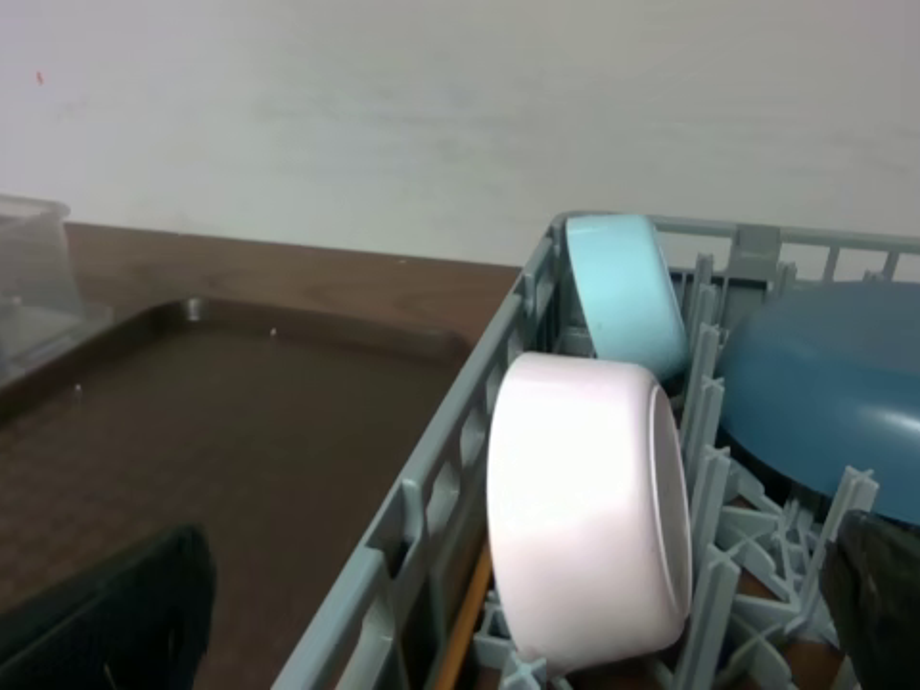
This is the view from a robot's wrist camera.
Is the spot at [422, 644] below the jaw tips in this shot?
Yes.

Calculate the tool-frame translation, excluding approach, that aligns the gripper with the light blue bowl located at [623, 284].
It's 60 millimetres right and 40 millimetres down.

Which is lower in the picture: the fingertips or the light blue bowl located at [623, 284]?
The fingertips are lower in the picture.

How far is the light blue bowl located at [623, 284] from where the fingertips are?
Close to 256 millimetres.

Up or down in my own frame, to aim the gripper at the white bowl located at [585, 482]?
You'd move down.

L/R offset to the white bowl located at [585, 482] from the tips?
Something like 22 millimetres right.

